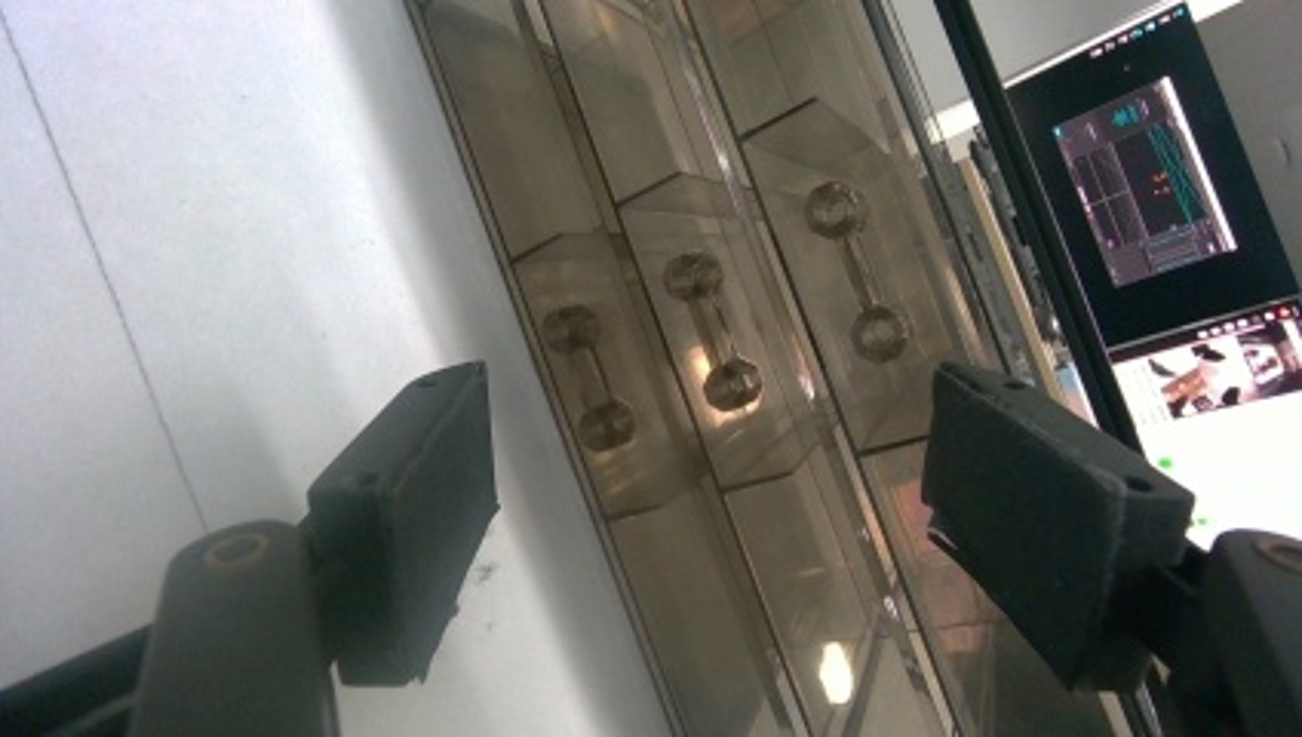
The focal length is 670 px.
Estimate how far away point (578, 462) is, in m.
0.17
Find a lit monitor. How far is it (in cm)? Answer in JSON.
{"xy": [1168, 170], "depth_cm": 130.5}
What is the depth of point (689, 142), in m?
0.14
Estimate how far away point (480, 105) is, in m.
0.17
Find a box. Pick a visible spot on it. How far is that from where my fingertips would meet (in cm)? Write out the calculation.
Where the fingertips would meet: pixel (703, 406), depth ≈ 11.2 cm
Box: pixel (713, 327), depth ≈ 14.8 cm
Forward = object depth - fingertip depth = 14.8 - 11.2 = 3.6 cm
Right of the fingertips ≈ 0.5 cm
Down from the fingertips ≈ -1.5 cm
Total distance = √(forward² + right² + down²) = √(3.6² + 0.5² + (-1.5)²) = 3.9 cm
